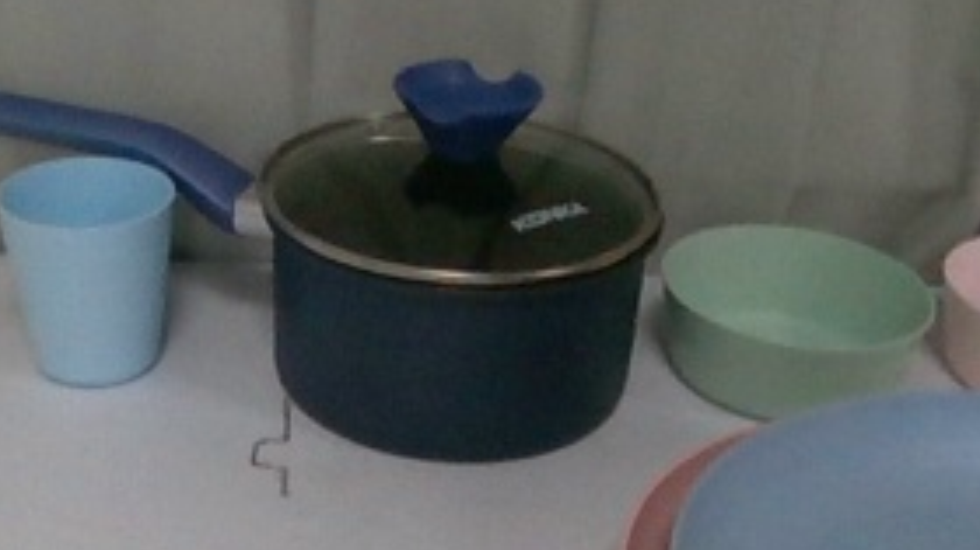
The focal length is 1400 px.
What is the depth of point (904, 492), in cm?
52.2
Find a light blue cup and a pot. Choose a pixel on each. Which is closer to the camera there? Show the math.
Light blue cup: at (85, 303), depth ~ 59.7 cm
Pot: at (484, 331), depth ~ 53.8 cm
Compare the depths: 53.8 < 59.7
Closer: pot
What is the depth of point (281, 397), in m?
0.621
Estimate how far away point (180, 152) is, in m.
0.638
